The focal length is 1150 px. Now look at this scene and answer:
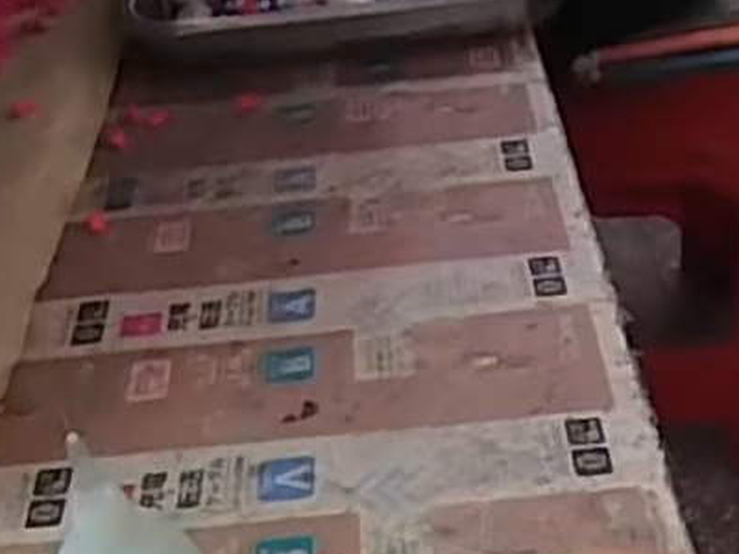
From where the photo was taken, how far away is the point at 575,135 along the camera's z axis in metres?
1.12

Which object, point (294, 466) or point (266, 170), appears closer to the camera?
point (294, 466)

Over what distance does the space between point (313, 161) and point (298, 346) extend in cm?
13.9

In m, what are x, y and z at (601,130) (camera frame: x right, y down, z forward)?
(0.224, -0.141, 1.112)

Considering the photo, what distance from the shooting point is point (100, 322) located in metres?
0.48

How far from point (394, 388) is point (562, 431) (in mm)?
66

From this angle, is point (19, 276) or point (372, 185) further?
point (372, 185)

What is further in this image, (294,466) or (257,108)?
(257,108)

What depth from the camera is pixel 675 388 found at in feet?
4.25

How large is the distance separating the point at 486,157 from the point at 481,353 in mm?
143

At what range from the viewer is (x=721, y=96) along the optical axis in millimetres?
1092

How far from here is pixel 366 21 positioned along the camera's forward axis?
24.55 inches

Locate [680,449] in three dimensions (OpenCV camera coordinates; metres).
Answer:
(0.371, 0.206, 1.361)

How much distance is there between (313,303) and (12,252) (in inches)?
5.61

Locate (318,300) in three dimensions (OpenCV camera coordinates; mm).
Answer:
(-21, 10, 481)

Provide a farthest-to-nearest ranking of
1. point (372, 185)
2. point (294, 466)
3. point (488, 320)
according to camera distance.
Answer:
point (372, 185) → point (488, 320) → point (294, 466)

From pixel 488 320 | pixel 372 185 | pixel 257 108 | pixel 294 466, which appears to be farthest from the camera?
pixel 257 108

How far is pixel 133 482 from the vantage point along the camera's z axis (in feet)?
1.34

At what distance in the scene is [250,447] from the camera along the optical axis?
16.41 inches

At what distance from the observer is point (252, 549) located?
379 mm

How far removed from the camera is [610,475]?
0.39 meters

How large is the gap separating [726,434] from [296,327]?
39.88 inches

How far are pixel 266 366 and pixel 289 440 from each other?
42 millimetres
